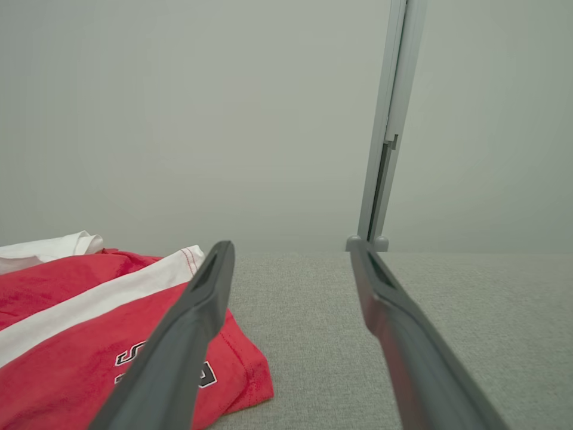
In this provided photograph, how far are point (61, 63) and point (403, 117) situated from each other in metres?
0.720

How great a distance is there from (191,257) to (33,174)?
649mm

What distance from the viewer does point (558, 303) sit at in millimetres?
317

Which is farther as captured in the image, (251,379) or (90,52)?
(90,52)

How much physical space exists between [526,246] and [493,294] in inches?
24.16

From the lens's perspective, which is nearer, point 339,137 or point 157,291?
point 157,291

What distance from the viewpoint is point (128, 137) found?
65.1cm

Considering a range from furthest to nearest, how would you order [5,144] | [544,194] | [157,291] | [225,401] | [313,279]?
[544,194], [5,144], [313,279], [157,291], [225,401]

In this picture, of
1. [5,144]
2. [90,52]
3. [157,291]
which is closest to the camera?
[157,291]

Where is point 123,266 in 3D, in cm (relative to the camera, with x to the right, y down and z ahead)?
(-15.4, 4.8, 27.7)

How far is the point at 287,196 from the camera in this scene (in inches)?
28.09

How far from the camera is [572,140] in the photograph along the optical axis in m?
0.667

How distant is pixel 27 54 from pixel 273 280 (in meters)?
0.677

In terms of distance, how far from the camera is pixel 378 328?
77 millimetres

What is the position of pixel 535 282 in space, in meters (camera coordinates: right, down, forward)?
(0.332, 0.089, 0.364)

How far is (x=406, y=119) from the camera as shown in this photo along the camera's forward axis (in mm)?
653

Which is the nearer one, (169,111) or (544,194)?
(169,111)

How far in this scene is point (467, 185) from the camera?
2.335 ft

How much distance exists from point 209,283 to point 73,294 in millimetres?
227

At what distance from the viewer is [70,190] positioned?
69.3cm

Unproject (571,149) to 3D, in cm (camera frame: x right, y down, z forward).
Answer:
(70.6, -16.4, 67.5)

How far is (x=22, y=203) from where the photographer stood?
701mm

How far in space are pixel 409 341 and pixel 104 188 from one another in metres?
0.781
